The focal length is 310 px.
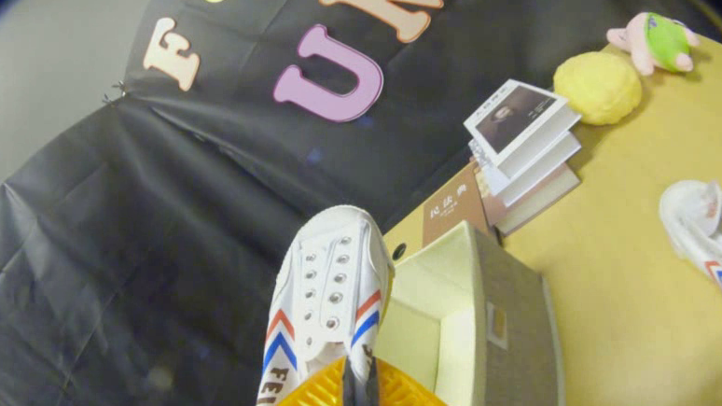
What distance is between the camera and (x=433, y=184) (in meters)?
1.057

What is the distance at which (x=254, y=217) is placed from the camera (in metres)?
1.024

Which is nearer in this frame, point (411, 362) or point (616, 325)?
point (616, 325)

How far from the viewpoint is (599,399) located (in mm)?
170

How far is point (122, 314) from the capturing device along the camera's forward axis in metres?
0.579

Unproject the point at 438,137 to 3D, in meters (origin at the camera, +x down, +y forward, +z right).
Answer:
(-0.249, 0.961, 0.251)

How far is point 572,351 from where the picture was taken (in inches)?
9.71

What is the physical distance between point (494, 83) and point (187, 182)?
107.6 centimetres

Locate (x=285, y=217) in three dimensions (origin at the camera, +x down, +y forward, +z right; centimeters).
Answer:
(5.7, 106.4, -26.6)

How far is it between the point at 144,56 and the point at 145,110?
32.3cm

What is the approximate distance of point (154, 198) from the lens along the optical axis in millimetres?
861

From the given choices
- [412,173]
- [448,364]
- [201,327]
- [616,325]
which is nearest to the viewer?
[616,325]

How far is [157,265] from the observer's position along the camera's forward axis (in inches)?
28.90

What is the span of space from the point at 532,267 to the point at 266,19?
1.092m

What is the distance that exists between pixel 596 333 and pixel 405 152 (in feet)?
2.837

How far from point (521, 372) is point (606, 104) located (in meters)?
0.478

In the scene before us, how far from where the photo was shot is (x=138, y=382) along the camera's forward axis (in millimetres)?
480

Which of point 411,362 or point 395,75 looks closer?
point 411,362

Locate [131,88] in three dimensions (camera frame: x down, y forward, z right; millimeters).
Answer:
(-696, 1085, -1108)

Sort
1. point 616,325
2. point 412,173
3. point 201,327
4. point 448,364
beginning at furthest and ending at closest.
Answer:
point 412,173 → point 201,327 → point 448,364 → point 616,325

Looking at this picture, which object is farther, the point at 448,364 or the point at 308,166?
the point at 308,166

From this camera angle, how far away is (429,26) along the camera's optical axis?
2.452 ft

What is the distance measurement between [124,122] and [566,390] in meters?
1.577
